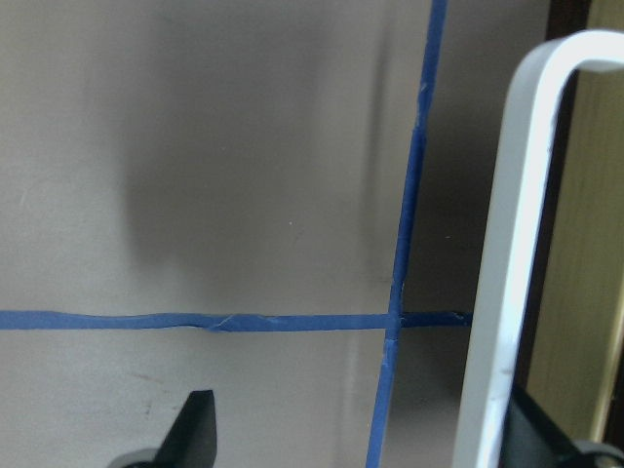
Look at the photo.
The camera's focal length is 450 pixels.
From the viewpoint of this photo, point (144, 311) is 9.7 in away.
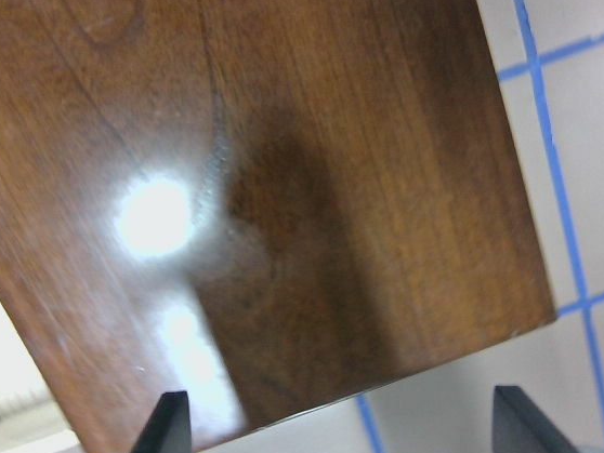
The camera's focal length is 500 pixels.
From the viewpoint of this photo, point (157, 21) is 8.8 in away.
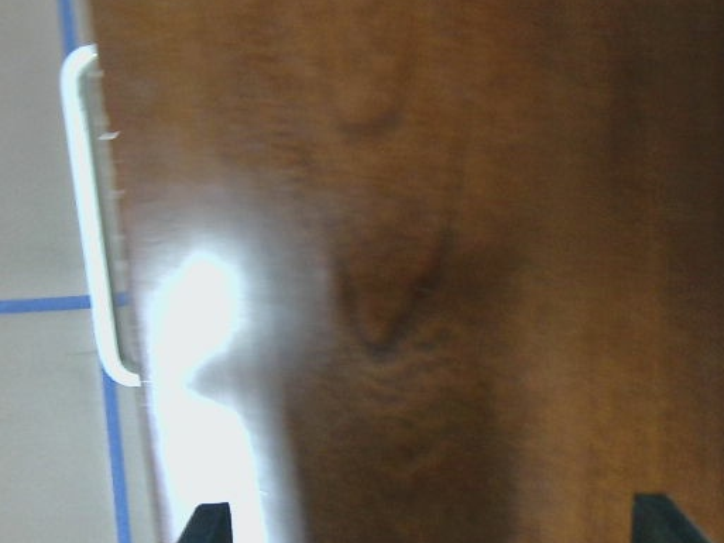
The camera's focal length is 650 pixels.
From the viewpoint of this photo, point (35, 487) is 19.4 in away.
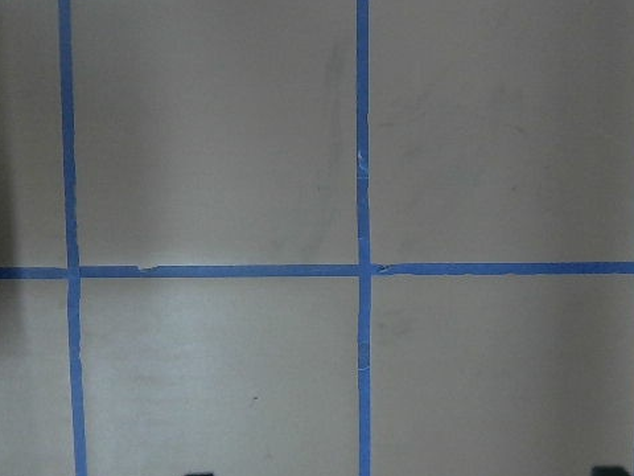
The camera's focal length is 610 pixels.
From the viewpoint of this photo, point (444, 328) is 20.2 in away.
